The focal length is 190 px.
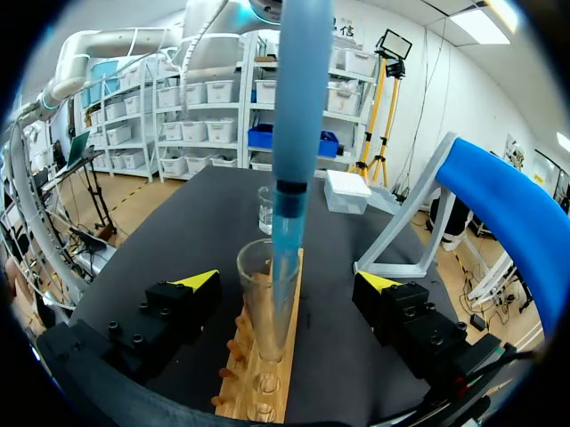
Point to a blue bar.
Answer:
[508, 209]

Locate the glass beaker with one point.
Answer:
(265, 209)

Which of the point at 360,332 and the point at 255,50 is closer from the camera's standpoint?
the point at 360,332

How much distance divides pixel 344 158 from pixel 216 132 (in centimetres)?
129.1

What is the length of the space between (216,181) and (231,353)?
49.3cm

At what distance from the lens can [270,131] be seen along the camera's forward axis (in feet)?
6.649

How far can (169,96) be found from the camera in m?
1.491

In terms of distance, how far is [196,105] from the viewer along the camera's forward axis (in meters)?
1.549

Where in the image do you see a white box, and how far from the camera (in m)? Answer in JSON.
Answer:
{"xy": [347, 190], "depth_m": 0.441}

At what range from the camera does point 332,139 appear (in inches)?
72.04

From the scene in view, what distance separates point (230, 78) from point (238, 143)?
90.4 centimetres

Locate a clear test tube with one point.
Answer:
(265, 307)

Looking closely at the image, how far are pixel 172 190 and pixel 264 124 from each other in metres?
1.342

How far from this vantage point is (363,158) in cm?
160.4

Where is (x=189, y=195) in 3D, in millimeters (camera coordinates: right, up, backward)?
(-279, 36, -475)

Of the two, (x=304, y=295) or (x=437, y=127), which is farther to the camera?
(x=437, y=127)

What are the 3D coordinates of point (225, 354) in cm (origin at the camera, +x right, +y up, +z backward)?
(-7.8, -18.3, -17.1)

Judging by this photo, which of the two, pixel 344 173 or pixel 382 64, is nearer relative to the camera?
pixel 344 173

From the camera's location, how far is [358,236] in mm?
398

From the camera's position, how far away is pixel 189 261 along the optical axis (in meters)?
0.290

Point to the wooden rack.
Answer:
[268,391]

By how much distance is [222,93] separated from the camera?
1.506m
